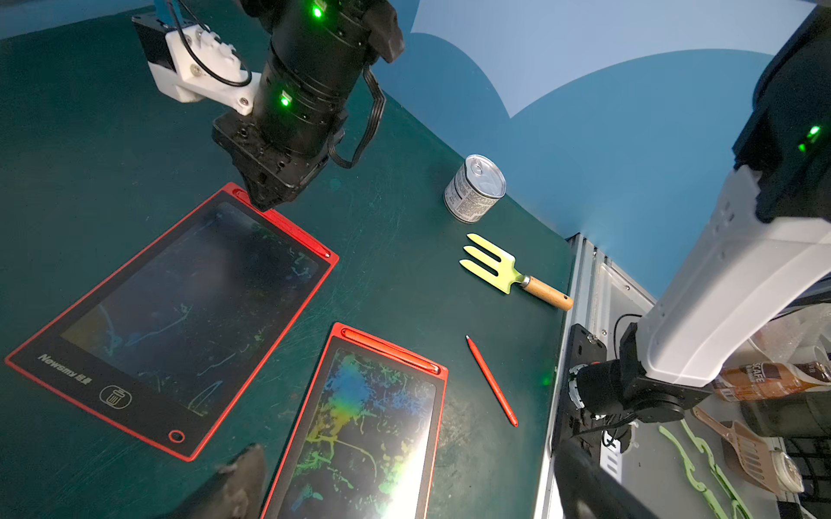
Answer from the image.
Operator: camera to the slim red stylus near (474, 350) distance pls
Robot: 365 millimetres.
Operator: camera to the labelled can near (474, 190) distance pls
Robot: 405 millimetres.
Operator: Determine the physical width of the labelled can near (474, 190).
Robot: 93 millimetres.
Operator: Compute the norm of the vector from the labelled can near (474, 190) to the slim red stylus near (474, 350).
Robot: 204 millimetres.
